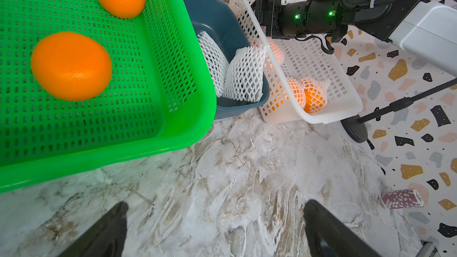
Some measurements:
Input: If a curtain were drawn across the photo starting from the left edge, would the green perforated plastic basket located at (x=26, y=138) be hidden before the centre is?
Output: yes
Input: If this photo were printed on thin paper and viewed from the printed side, on which side would the green perforated plastic basket located at (x=26, y=138) be: right or left?
Output: left
